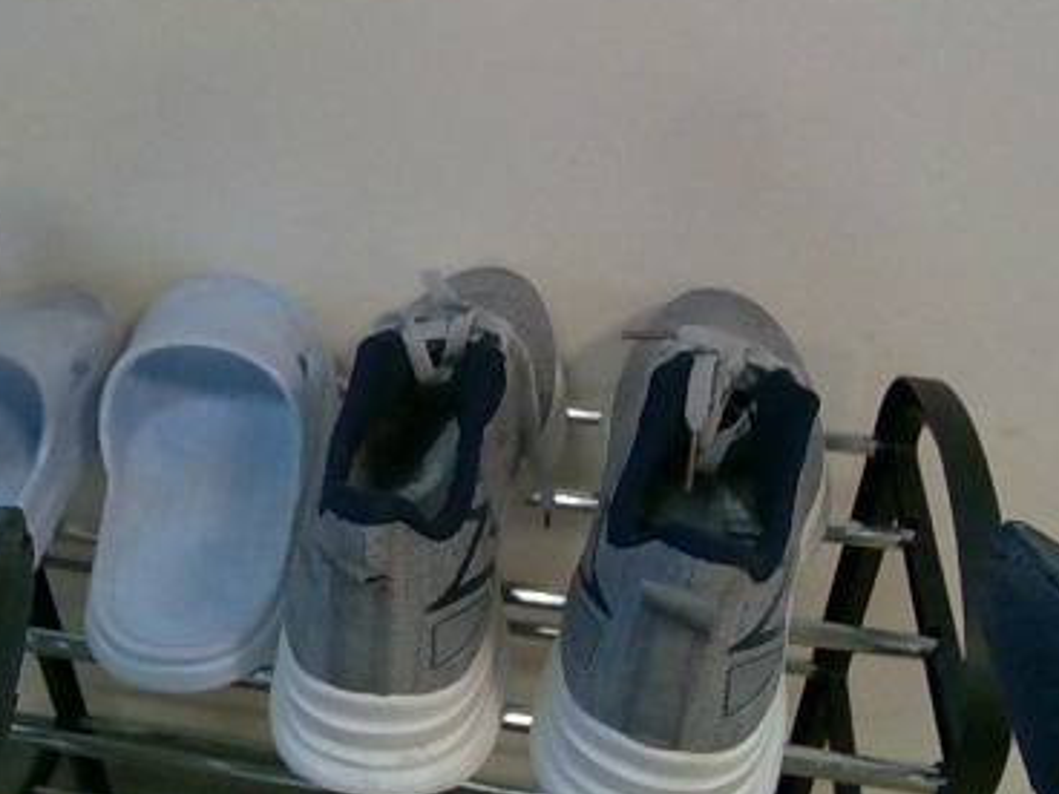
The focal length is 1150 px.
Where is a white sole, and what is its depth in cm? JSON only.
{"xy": [346, 740], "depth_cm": 38.7}
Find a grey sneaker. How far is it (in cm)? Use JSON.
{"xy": [660, 712], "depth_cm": 35.9}
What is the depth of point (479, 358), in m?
0.406
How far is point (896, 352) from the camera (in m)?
0.564
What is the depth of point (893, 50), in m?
0.495
